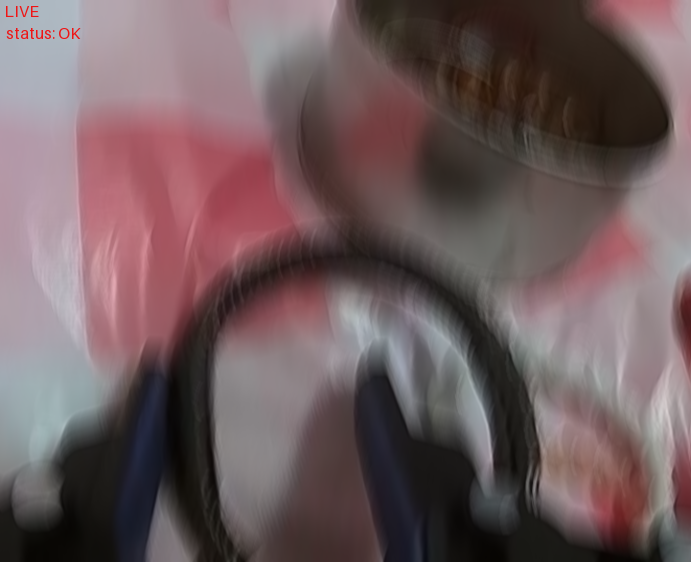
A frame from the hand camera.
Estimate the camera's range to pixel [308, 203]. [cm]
The depth is 16.0 centimeters.
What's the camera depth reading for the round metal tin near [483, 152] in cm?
13.2 centimeters.
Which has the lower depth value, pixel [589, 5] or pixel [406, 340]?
Pixel [406, 340] is closest.
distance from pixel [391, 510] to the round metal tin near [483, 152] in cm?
The distance is about 7.6 centimeters.
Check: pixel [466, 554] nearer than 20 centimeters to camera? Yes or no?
Yes.
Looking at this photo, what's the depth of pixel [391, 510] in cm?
8.9 centimeters from the camera.
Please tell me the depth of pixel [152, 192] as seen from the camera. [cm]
The depth is 12.9 centimeters.
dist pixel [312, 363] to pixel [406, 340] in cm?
I get 2.7 centimeters.
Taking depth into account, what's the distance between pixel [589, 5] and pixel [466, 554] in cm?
Estimated: 17.5 centimeters.
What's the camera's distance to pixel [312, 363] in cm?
13.1 centimeters or so.
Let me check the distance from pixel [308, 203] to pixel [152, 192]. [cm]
Just about 4.4 centimeters.
